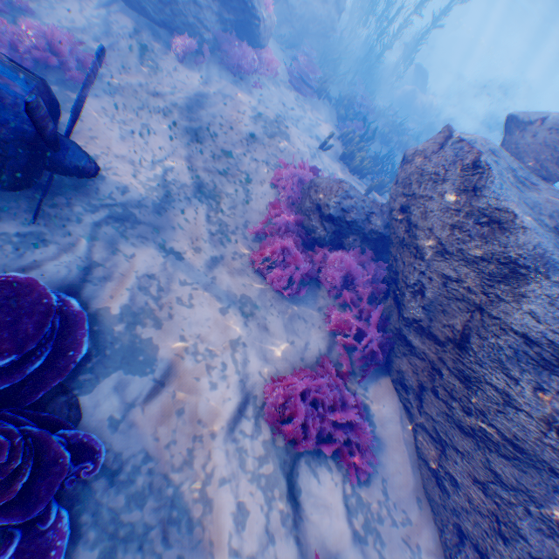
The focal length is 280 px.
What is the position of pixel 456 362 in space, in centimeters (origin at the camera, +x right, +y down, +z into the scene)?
(263, 123, 415)

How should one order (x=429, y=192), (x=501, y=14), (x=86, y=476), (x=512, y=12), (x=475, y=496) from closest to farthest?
(x=86, y=476) < (x=475, y=496) < (x=429, y=192) < (x=512, y=12) < (x=501, y=14)

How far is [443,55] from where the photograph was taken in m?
42.5

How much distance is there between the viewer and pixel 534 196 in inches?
181

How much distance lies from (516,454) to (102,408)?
5.18m

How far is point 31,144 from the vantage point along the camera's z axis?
3555 millimetres

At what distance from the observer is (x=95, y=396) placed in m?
3.29

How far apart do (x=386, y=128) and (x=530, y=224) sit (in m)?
12.6

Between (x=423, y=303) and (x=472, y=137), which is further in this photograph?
(x=472, y=137)

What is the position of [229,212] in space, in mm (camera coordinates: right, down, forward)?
(-1099, -1462, 6117)

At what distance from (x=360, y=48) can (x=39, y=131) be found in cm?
2299

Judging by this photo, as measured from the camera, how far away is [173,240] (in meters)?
5.09

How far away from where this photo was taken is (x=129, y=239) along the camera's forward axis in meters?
4.67

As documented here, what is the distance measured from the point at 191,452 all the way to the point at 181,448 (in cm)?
14

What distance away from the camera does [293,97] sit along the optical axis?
34.4 ft

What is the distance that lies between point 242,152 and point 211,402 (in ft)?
20.2

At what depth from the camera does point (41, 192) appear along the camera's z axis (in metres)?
4.31

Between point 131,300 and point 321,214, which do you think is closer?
point 131,300

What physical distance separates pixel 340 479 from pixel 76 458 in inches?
132

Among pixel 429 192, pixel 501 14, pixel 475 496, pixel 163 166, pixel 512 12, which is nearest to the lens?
pixel 475 496

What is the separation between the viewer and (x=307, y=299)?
5672 mm

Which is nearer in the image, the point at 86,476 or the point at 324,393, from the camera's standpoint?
the point at 86,476

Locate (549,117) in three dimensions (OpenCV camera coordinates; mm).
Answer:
(5860, -3512, 6059)
